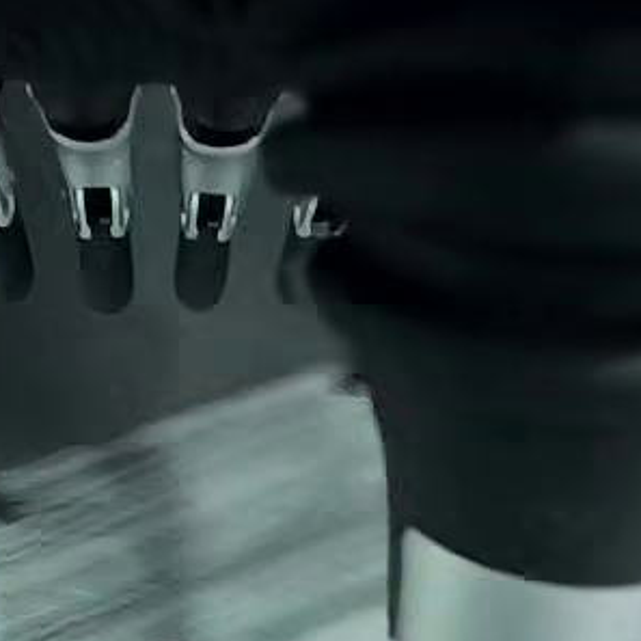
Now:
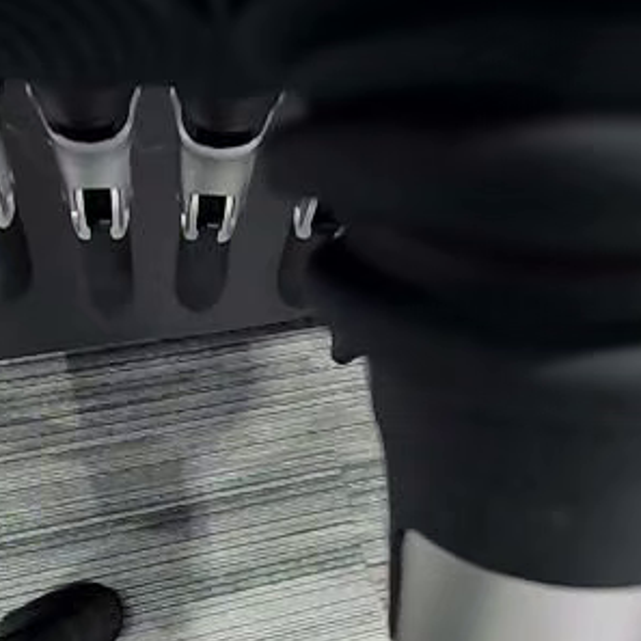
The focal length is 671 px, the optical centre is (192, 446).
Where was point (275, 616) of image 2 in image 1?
out of view
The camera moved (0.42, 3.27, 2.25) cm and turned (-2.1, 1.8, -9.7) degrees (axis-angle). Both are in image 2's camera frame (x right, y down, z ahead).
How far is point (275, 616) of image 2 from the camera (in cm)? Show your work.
Same point in image 1: out of view, so can't triangulate
Estimated depth ≈ 64.8 cm
